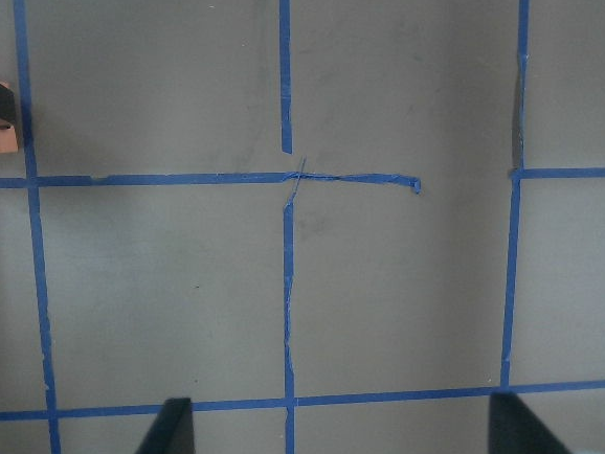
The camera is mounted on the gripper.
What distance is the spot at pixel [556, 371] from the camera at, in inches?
21.1 in
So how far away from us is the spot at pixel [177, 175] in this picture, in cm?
47.5 cm
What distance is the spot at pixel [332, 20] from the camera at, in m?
0.470 m
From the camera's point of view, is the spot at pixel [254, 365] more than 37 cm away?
yes
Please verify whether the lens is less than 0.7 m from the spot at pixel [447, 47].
yes
